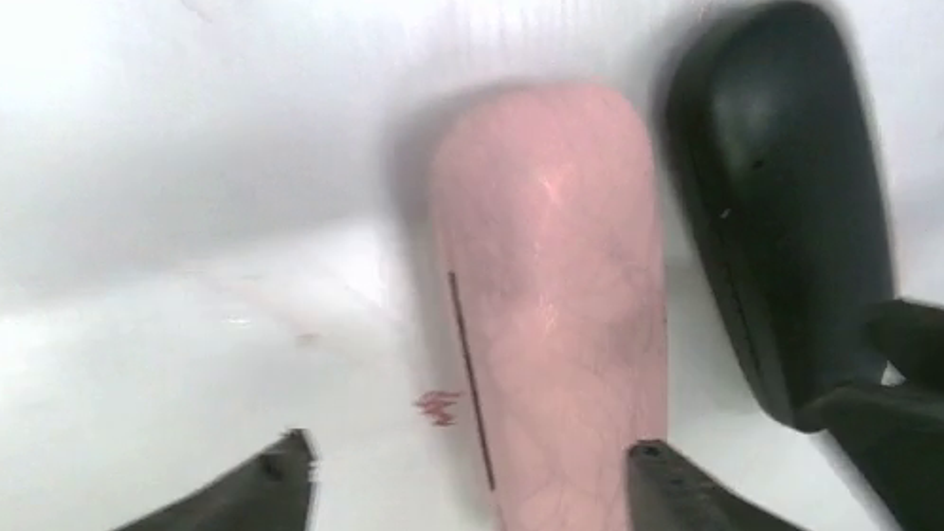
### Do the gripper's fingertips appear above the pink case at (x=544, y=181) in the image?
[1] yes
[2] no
2

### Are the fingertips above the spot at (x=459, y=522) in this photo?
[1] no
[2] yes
2

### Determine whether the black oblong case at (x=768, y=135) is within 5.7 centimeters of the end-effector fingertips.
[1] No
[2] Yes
1

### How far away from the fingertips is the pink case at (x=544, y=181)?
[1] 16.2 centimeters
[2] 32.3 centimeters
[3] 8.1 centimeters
3

